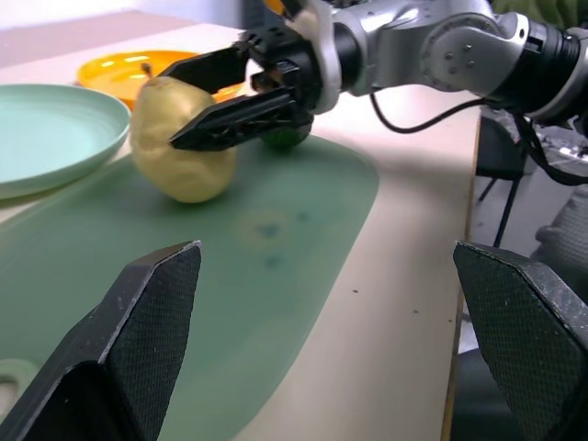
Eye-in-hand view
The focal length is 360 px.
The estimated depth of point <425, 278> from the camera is 23.9 cm.
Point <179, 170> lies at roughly 23.7 cm from the camera.
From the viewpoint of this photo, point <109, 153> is 29.3 cm away.
